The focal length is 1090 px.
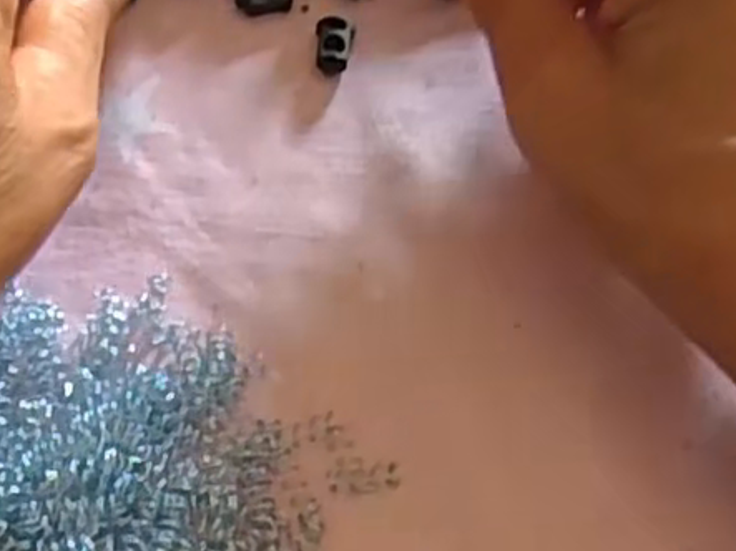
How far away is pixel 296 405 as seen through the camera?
277 mm

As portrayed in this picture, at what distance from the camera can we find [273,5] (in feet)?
0.996

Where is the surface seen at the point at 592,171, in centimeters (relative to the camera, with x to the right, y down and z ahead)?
(4.8, -2.2, 24.5)

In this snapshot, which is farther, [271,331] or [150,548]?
[271,331]

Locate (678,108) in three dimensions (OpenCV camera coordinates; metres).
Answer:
(0.063, -0.034, 0.233)

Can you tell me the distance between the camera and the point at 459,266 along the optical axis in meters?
0.292

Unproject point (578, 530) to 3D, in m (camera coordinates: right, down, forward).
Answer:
(0.052, 0.064, 0.279)

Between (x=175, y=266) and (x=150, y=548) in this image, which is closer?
(x=150, y=548)

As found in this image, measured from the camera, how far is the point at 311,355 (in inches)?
11.06

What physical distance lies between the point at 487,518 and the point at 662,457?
0.156ft

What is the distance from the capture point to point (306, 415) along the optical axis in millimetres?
276

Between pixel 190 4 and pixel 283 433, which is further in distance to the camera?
pixel 190 4

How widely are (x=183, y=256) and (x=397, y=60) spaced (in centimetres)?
8.1

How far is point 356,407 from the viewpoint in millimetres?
278

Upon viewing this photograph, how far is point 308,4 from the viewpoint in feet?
1.013

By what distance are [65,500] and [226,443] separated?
0.042 meters

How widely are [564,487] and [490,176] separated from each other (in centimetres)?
8.4

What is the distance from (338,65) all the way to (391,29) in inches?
0.77

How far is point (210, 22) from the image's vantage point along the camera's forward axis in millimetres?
305

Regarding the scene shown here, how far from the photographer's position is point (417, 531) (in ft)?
0.897

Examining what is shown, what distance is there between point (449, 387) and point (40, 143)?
4.72 inches
